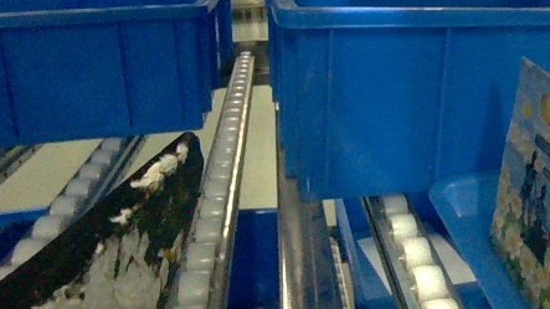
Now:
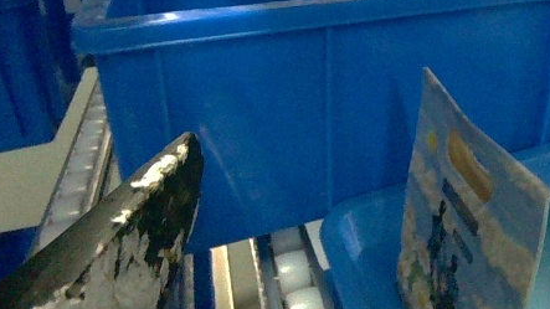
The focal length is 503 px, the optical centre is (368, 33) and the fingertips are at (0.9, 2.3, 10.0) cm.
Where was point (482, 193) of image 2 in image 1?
out of view
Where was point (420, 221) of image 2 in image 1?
[514, 175]
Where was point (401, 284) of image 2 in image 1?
[495, 236]
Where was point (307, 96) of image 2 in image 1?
[427, 81]
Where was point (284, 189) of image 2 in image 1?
[403, 157]
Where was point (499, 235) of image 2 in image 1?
out of view
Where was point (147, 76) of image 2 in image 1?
[322, 49]
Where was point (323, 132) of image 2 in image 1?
[437, 114]
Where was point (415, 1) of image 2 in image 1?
[516, 15]
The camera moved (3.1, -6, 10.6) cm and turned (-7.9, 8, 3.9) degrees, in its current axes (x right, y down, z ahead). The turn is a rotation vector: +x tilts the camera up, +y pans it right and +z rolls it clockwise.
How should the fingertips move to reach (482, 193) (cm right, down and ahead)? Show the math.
In image 1: out of view, so can't triangulate
Estimated depth ≈ 21.9 cm
Right of the camera = (x − centre x) × depth / focal length = (482 − 368) × 21.9 / 503 = 5.0 cm
Down from the camera = (y − centre y) × depth / focal length = (193 − 33) × 21.9 / 503 = 7.0 cm
From the fingertips = (right, down, depth) − fingertips = (5.0, 7.0, 21.9) − (0.9, 2.3, 10.0) = (4.1, 4.7, 11.9) cm
Between the fingers? no
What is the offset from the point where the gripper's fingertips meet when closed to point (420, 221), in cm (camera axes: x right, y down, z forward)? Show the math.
In image 1: (514, 175)
Lens distortion: small
Without the rotation = (514, 175) rotated by (7.9, -8, -3.9) degrees = (444, 92)
Parallax in y = 92 − 221 = -129 px
Pixels from centre = 92 − 33 = 59 px
Depth = (focal length × move down − pixels from centre × move ahead) / parallax = (503 × (-6) − 59 × 10.6) / (-129) = (-3018 − 625.4) / (-129) = -3643.4 / (-129) = 28.2 cm
Right of the camera ≈ 2.9 cm
Down from the camera ≈ 10.7 cm
From the fingertips = (right, down, depth) − fingertips = (2.9, 10.7, 28.2) − (0.9, 2.3, 10.0) = (2.0, 8.4, 18.2) cm
Between the fingers? no
